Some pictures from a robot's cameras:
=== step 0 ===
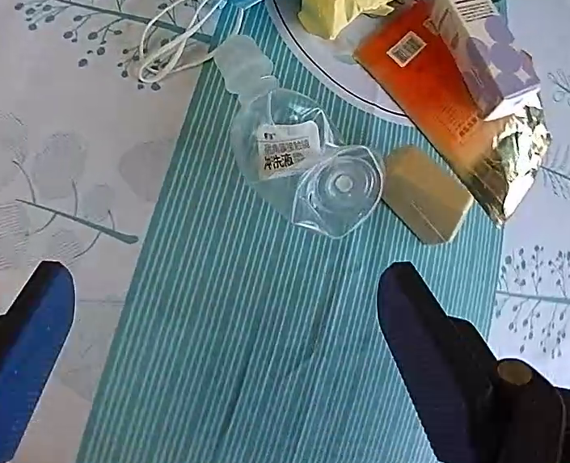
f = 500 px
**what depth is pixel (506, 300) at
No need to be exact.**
323 mm

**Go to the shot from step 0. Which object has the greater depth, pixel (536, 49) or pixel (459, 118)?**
pixel (536, 49)

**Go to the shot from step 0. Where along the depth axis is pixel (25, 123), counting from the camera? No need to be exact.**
238 mm

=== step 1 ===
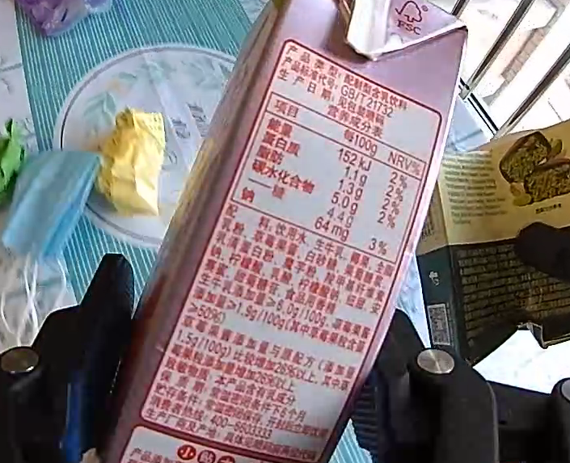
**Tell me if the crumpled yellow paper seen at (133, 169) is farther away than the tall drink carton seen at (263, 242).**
yes

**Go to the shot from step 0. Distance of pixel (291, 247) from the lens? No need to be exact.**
277 mm

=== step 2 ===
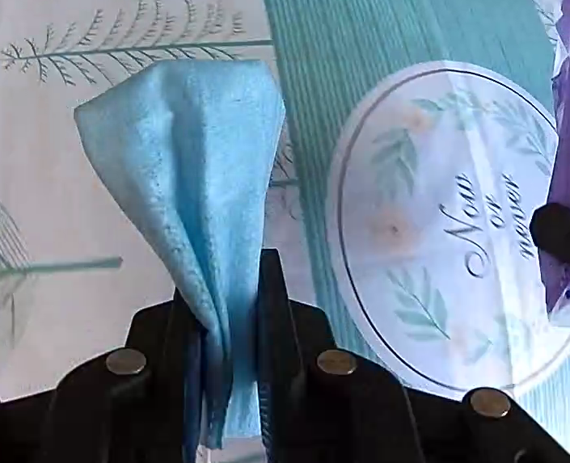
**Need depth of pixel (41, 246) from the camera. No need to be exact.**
205 mm

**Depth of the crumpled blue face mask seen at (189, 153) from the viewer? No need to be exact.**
99 mm

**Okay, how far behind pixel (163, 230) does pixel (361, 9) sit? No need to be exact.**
186 mm

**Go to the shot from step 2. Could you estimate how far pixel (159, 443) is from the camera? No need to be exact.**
70 mm

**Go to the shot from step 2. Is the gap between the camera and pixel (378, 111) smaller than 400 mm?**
yes

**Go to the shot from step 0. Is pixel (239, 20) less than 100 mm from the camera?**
no

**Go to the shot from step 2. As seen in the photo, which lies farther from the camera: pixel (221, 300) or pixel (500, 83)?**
pixel (500, 83)

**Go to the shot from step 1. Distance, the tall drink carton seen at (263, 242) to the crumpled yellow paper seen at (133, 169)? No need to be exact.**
278 mm

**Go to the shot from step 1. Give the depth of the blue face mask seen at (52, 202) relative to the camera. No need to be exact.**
319 mm

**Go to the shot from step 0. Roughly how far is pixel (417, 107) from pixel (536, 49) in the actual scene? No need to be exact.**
170 mm

